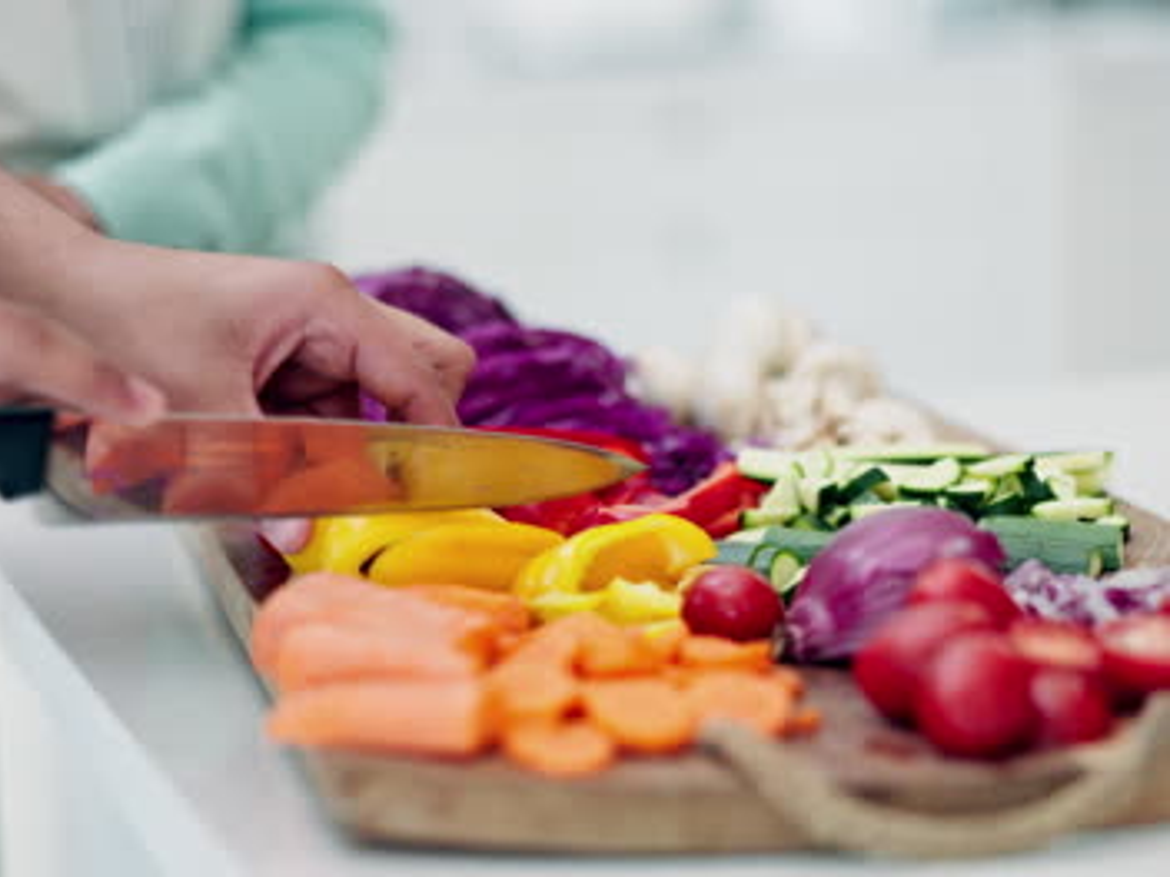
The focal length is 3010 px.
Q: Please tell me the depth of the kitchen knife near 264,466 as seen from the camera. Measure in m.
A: It's roughly 1.004 m from the lens.
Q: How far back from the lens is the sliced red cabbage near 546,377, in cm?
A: I'd say 124.3 cm.
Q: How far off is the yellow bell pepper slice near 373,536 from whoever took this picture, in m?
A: I'd estimate 1.044 m.
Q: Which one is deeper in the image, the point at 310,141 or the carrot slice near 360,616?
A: That's the point at 310,141.
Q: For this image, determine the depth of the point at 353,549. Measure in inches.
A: I'd say 41.0 in.
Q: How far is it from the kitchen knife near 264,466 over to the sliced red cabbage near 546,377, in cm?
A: Somewhere around 26.3 cm.
